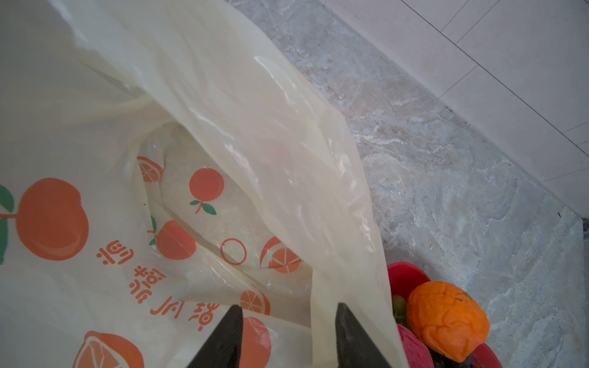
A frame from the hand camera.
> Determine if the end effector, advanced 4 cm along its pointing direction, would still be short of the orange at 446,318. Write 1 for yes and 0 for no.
1
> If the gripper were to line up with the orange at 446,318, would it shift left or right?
right
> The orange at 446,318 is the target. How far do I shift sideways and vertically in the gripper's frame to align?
right: 16.7 cm / down: 11.8 cm
